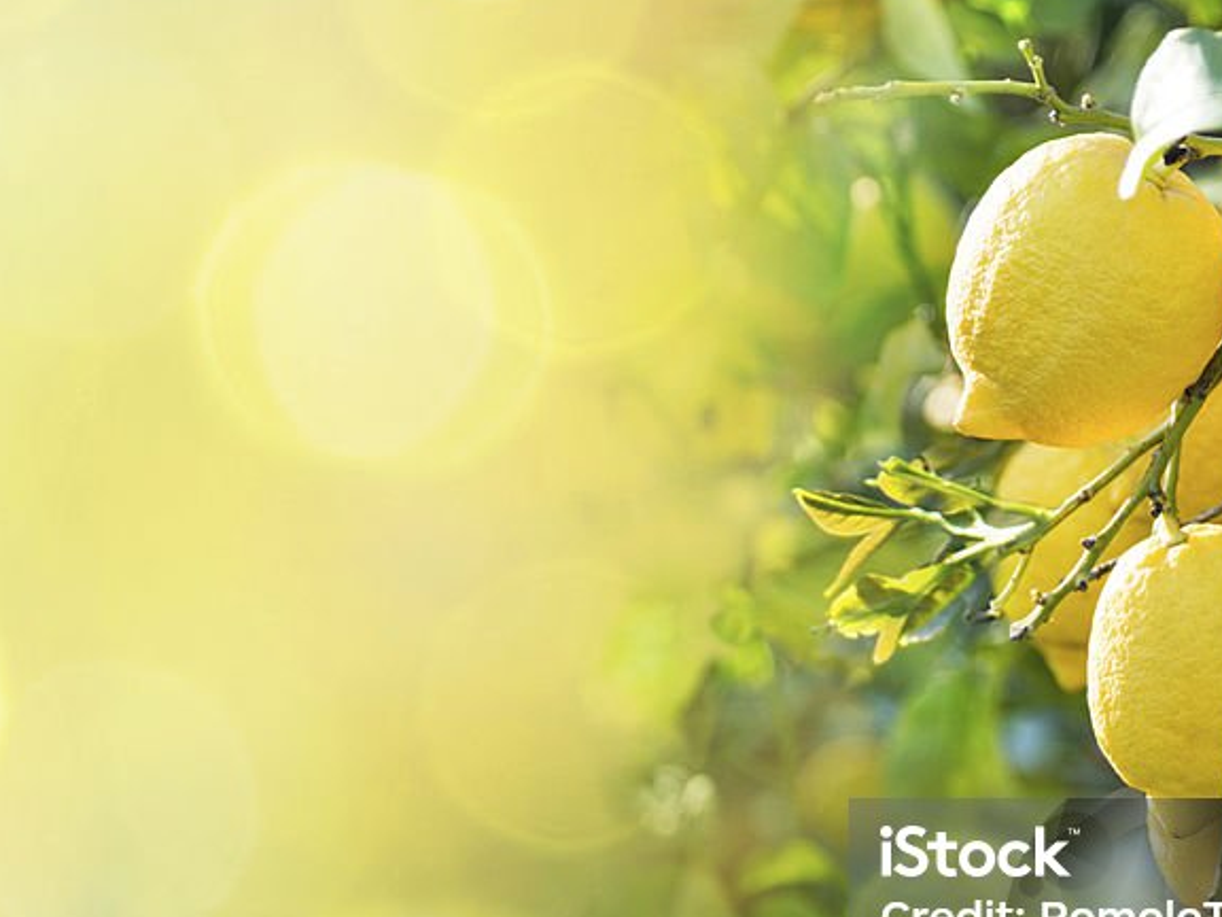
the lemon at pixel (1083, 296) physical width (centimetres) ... 6.8
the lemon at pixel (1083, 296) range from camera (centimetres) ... 66.4
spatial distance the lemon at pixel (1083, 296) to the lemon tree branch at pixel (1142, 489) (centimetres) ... 7.9
